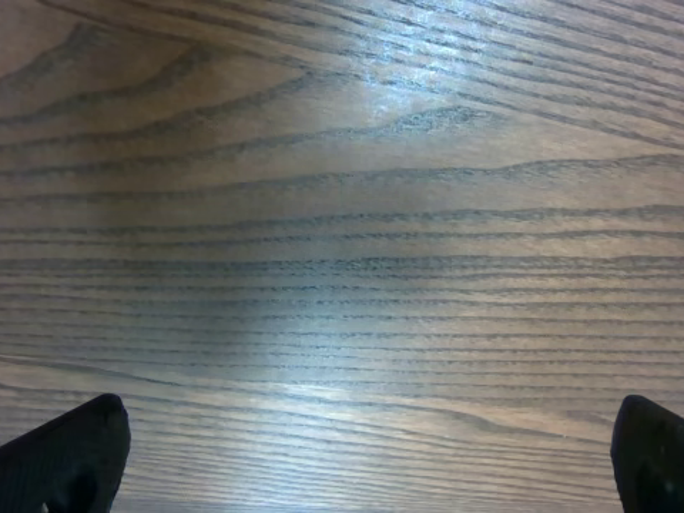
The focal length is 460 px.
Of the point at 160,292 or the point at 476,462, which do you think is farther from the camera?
the point at 476,462

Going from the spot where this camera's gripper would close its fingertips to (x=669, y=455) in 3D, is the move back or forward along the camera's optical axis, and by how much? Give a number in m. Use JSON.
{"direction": "back", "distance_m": 0.025}

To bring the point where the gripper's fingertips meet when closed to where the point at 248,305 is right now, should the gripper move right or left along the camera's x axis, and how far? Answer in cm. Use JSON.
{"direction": "left", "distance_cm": 3.8}

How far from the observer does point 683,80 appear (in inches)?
5.82

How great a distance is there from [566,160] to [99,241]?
0.163 m

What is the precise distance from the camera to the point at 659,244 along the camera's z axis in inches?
6.80

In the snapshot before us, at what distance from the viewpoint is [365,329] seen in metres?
0.181

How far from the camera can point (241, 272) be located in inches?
6.61

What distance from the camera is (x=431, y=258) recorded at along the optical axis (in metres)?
0.170

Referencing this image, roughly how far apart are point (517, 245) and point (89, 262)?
0.502ft

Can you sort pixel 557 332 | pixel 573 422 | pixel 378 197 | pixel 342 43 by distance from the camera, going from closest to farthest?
1. pixel 342 43
2. pixel 378 197
3. pixel 557 332
4. pixel 573 422

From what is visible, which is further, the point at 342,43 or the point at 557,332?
the point at 557,332

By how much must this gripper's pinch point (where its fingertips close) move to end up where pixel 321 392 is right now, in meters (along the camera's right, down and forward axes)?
(-0.012, 0.022, 0.097)

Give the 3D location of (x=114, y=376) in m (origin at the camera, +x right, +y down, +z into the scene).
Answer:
(-0.088, 0.047, 0.183)

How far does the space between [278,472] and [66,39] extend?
0.602 feet

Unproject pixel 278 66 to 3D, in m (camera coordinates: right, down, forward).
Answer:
(-0.019, -0.057, 0.140)

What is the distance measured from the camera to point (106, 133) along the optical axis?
0.478 feet

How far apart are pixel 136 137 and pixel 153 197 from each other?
0.020 m

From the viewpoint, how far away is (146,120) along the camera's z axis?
145mm

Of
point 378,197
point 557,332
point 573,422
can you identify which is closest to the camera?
point 378,197

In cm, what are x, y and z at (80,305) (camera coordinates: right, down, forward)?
(-9.4, 1.8, 17.0)

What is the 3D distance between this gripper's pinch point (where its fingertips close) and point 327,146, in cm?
9.0

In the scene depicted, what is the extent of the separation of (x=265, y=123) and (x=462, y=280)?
90 millimetres

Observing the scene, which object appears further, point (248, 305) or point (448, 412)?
point (448, 412)

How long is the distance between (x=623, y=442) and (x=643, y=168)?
0.116m

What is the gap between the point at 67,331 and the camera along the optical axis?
0.569 ft

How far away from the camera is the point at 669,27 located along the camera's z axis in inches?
5.55
